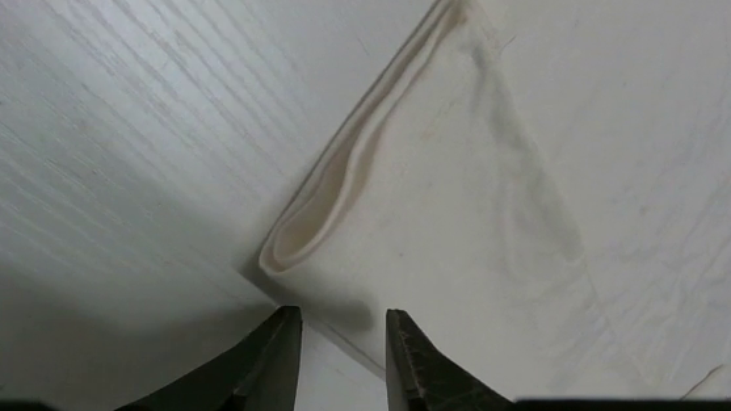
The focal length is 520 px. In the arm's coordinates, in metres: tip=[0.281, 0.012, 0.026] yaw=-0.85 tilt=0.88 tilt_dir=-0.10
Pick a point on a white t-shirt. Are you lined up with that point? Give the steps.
White t-shirt: pixel (541, 179)
Where the gripper would land if it went straight down: (318, 308)
Gap right in the image ≈ 0.118 m
Gap up in the image ≈ 0.025 m
Image right, in the arm's axes = (cos(yaw), sin(yaw)) = (cos(-0.85), sin(-0.85)) = (0.660, -0.751)
Image up, in the arm's axes = (-sin(yaw), cos(yaw)) = (0.751, 0.660)
Move = gap right · image right + gap up · image up = 0.118 · (0.660, -0.751) + 0.025 · (0.751, 0.660) = (0.097, -0.072) m
New position = tip + move = (0.281, 0.012) + (0.097, -0.072) = (0.378, -0.060) m
Length of the move = √(0.097² + (-0.072)²) = 0.121 m
Lined up (within 0.02 m)? 0.121 ≥ 0.02, so no
